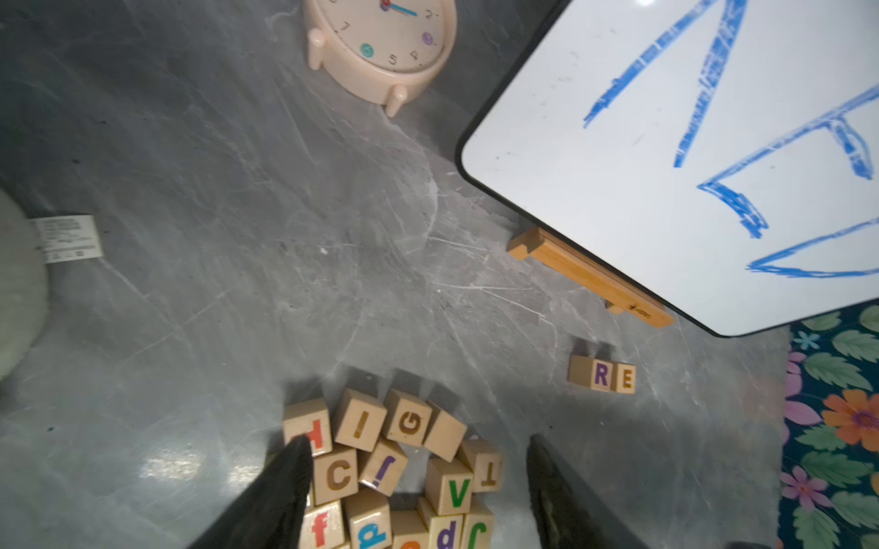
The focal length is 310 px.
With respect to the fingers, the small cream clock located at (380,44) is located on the left.
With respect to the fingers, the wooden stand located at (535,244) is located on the right.
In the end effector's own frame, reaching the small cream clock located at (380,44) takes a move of 3.5 cm to the left, 13.2 cm up and 23.1 cm forward.
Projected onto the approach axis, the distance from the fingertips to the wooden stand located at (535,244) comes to 18.8 cm.
